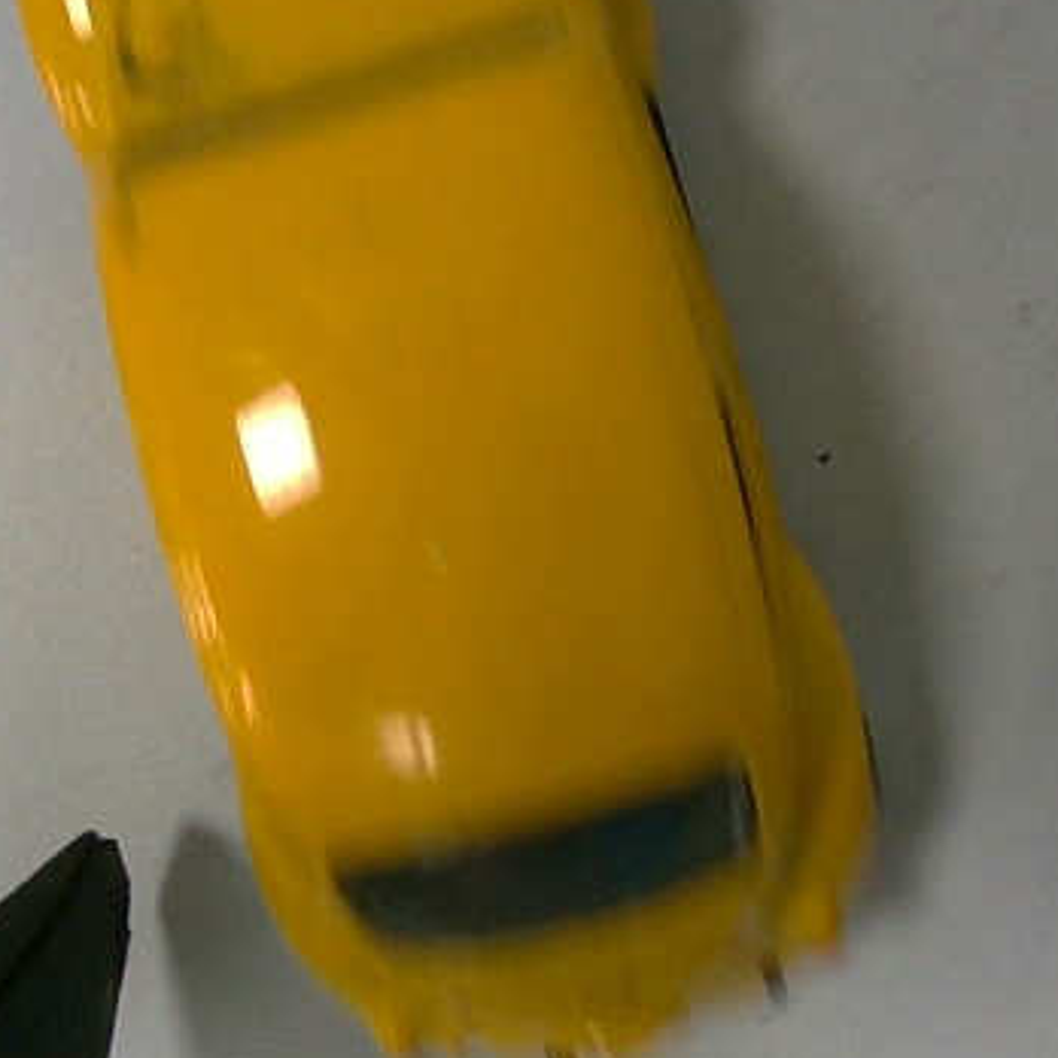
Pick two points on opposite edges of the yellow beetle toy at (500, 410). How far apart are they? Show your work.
Real size ≈ 4.0 cm
Edges: (153, 509), (735, 344)
Size in the image = sqrt((735 - 153)^2 + (509 - 344)^2) = 605 px
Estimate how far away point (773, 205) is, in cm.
9.7
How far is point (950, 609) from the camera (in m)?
0.101
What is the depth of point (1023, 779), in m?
0.102
